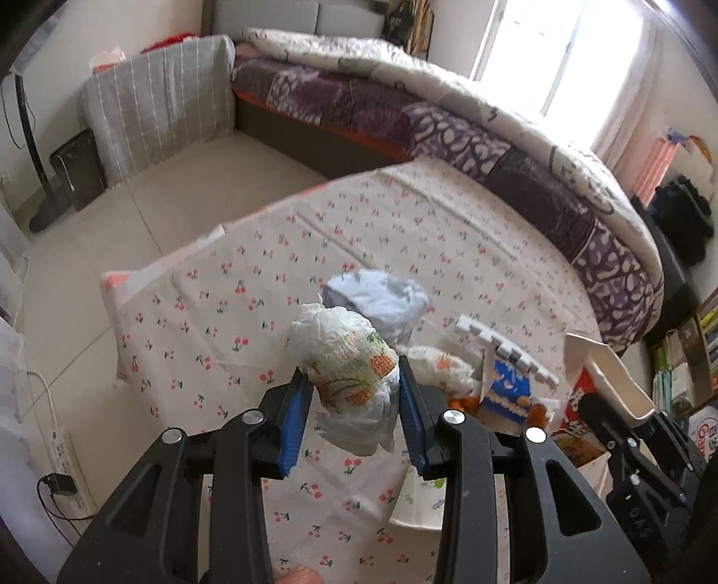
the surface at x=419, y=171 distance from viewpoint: 51 centimeters
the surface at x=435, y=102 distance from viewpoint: 60 centimeters
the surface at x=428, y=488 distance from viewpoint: 18 centimeters
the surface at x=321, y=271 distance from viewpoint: 32 centimeters
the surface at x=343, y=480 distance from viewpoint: 20 centimeters
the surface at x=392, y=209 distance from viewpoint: 41 centimeters
